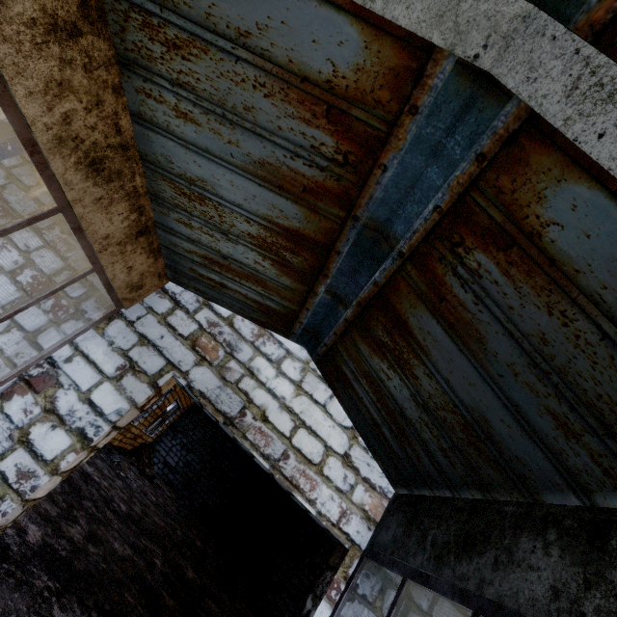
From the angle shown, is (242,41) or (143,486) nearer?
(242,41)

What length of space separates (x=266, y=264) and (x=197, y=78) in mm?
1384

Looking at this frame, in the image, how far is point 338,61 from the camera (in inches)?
54.1

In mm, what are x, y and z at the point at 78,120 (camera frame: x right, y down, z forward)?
(-1336, -1095, 1793)

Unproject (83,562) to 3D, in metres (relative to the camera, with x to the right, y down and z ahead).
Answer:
(-3.15, 3.56, 4.32)

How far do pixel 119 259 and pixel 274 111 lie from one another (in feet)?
6.61

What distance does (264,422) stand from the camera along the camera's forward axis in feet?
10.6

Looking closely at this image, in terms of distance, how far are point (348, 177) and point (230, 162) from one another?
0.80 metres

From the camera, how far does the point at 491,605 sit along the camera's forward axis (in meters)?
1.58

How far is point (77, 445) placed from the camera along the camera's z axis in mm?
2734

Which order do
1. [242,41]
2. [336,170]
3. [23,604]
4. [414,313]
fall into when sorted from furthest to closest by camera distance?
[23,604] > [414,313] > [336,170] > [242,41]

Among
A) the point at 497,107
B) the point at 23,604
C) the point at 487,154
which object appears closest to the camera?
the point at 497,107

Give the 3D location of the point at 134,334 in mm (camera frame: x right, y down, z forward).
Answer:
(-1868, 274, 3312)

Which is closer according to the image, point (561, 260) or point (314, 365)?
point (561, 260)

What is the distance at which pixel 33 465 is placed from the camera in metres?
2.60

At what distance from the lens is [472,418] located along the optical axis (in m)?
1.97

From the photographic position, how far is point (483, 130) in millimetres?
1313

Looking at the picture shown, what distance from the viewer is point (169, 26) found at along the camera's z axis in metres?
1.52

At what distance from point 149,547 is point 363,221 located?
8.80m

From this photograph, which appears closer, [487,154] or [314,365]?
[487,154]

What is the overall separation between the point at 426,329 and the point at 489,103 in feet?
4.02

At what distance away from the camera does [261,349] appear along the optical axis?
3598 millimetres

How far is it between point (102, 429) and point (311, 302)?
7.40 ft
